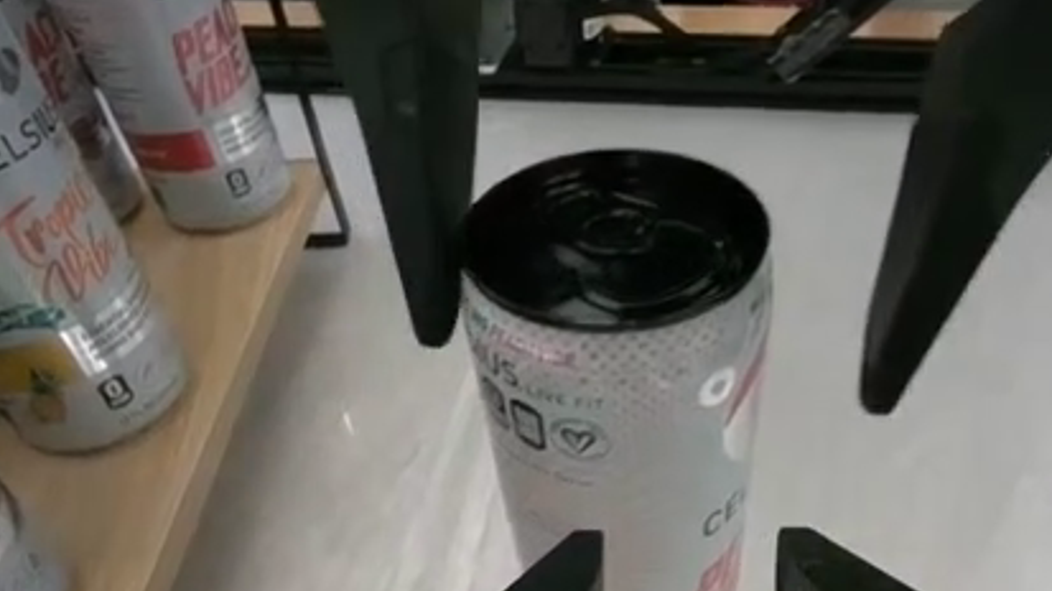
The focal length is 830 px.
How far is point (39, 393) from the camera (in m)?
0.240
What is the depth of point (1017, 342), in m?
0.351
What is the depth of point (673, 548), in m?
0.158
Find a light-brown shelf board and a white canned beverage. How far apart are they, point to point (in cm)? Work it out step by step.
Light-brown shelf board: pixel (110, 500), depth ≈ 24.8 cm
White canned beverage: pixel (146, 6), depth ≈ 28.2 cm
Difference across the image ≈ 16.7 cm
Depth difference = 28.2 − 24.8 = 3.4 cm
Straight-line distance = √(difference across the image² + depth difference²) = √(16.7² + 3.4²) = 17.0 cm
